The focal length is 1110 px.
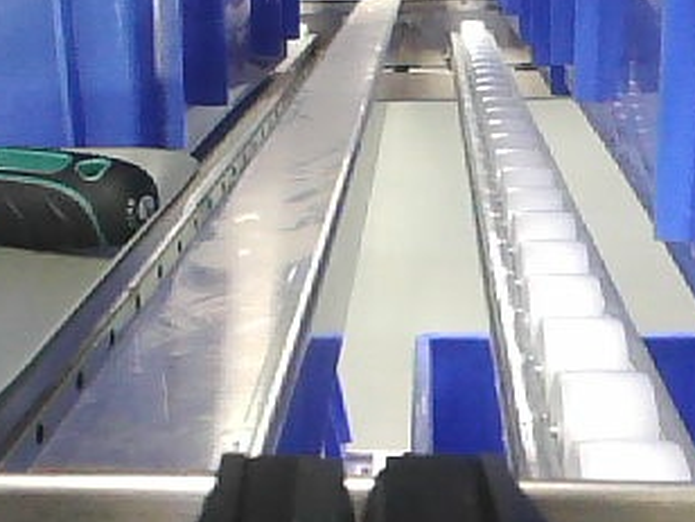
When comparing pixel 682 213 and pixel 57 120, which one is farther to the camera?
pixel 57 120

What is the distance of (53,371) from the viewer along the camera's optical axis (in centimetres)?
26.7

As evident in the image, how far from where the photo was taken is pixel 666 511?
156mm

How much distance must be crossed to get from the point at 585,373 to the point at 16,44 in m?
0.252

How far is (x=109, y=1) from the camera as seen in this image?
0.413 metres

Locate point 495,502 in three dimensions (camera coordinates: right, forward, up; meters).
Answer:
(0.013, 0.097, -0.021)

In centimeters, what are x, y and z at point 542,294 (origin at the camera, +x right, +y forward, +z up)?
(6.0, 34.4, -1.0)

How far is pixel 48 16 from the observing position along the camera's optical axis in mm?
417

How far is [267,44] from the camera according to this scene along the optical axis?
74.5 centimetres

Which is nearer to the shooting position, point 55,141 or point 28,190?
point 28,190

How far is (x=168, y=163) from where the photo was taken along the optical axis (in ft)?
1.300

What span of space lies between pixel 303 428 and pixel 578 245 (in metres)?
0.142

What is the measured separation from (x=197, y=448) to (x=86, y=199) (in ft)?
0.402

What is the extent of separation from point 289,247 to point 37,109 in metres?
0.122

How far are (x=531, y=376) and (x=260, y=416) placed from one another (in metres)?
0.087

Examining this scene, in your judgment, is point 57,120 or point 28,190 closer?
point 28,190

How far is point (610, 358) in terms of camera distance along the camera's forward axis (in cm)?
29.8

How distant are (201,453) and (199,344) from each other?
63 mm

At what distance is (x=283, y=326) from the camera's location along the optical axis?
300 mm

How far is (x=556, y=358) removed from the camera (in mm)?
303

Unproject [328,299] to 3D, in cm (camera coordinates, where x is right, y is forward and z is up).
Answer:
(-0.6, 37.2, -1.3)
